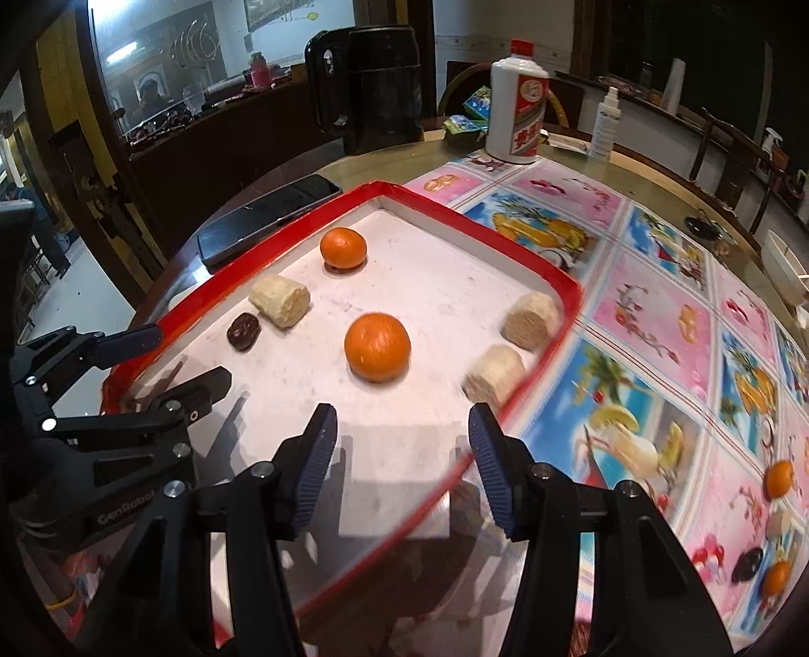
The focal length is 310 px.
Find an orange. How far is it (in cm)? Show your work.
Pixel: (377, 340)
Endpoints: (367, 313), (387, 380)
Apparent size = √((387 − 367)² + (380 − 313)²) = 70 px
Physical size ≈ 3.7 cm
Distance from the camera = focal length × physical size / apparent size = 310 × 3.7 / 70 = 16.4 cm
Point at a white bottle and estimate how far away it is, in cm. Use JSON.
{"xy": [521, 83], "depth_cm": 26.6}
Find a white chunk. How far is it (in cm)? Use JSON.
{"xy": [282, 299], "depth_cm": 18.1}
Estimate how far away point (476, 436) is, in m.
0.11
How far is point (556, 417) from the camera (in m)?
0.16
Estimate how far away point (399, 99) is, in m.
0.40
